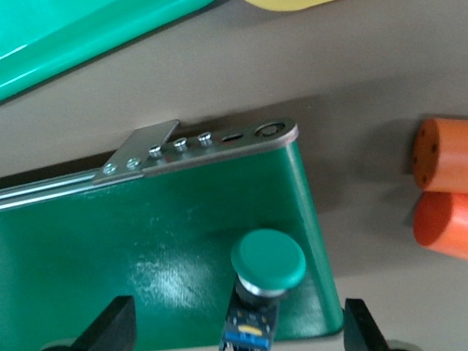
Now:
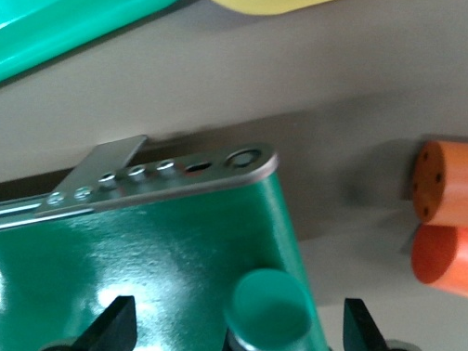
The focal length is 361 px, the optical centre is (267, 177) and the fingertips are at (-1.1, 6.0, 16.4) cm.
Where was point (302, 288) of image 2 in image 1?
[317, 246]
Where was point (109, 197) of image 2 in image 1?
[156, 164]
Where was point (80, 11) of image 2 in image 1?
[131, 11]
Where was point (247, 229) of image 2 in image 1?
[271, 189]
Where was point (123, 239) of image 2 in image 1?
[165, 201]
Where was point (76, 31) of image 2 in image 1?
[128, 27]
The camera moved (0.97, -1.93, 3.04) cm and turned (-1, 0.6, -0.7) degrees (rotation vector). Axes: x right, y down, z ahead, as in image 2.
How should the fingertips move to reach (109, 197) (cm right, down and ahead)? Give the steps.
In image 1: (156, 164)
Lens distortion: small
With the camera's turn undone = (156, 164) rotated by (1, -0.6, 0.7) degrees = (152, 156)
Parallax in x = 152 - 109 = 43 px
Pixels from centre = 152 - 267 = -115 px
Depth = (focal length * move right - pixels from centre * move ahead) / parallax = (361 * 0.97 - (-115) * 3.04) / 43 = (350.17 - (-349.6)) / 43 = 699.77 / 43 = 16.3 cm
Right of the camera = (x - centre x) * depth / focal length = (109 - 267) * 16.3 / 361 = -7.1 cm
Down from the camera = (y - centre y) * depth / focal length = (197 - 177) * 16.3 / 361 = 0.9 cm
Offset = (right, down, depth) - fingertips = (-7.1, 0.9, 16.3) - (-1.1, 6.0, 16.4) = (-6.0, -5.1, -0.1) cm
Would the fingertips close on that exact spot? no
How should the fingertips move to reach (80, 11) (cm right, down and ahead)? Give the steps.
In image 1: (131, 11)
Lens distortion: small
With the camera's turn undone = (131, 11) rotated by (1, -0.6, 0.7) degrees = (128, 1)
Parallax in x = 128 - 80 = 48 px
Pixels from centre = 128 - 267 = -139 px
Depth = (focal length * move right - pixels from centre * move ahead) / parallax = (361 * 0.97 - (-139) * 3.04) / 48 = (350.17 - (-422.56)) / 48 = 772.73 / 48 = 16.1 cm
Right of the camera = (x - centre x) * depth / focal length = (80 - 267) * 16.1 / 361 = -8.3 cm
Down from the camera = (y - centre y) * depth / focal length = (11 - 177) * 16.1 / 361 = -7.4 cm
Offset = (right, down, depth) - fingertips = (-8.3, -7.4, 16.1) - (-1.1, 6.0, 16.4) = (-7.2, -13.4, -0.3) cm
Would the fingertips close on that exact spot? no
